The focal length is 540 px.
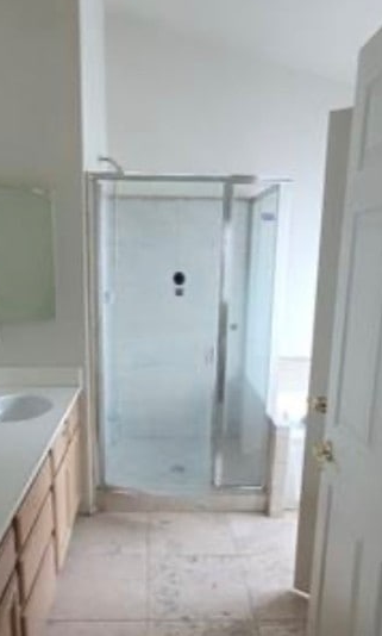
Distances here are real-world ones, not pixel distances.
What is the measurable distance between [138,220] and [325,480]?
8.03ft

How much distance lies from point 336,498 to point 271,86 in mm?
3240

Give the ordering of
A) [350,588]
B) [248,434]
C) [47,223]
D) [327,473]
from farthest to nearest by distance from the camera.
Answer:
[248,434] → [47,223] → [327,473] → [350,588]

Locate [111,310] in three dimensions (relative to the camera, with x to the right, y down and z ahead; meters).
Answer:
(-0.54, -0.05, 3.63)

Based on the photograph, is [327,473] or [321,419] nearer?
[327,473]

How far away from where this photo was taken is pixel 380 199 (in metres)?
1.39

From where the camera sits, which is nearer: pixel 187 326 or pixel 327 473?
pixel 327 473

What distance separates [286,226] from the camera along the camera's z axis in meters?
3.22

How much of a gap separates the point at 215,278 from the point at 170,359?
68 cm

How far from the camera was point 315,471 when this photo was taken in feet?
7.78

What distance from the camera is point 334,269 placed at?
228 cm

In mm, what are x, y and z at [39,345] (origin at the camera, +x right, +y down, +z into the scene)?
(-839, 157, 2963)

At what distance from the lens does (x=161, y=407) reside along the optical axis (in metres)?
3.91

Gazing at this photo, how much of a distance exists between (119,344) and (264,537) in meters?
1.60

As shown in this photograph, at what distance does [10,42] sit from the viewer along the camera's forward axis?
2.72m

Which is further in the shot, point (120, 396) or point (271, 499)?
point (120, 396)

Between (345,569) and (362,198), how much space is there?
1.04 m

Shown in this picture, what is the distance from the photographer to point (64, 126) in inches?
111

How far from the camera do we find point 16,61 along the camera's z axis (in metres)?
2.74

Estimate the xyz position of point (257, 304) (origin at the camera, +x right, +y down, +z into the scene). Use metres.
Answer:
(0.42, -0.08, 3.49)

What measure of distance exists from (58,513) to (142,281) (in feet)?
6.39

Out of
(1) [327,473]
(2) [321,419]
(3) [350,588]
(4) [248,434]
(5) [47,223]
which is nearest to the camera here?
(3) [350,588]

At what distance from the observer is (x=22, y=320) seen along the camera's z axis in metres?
2.88
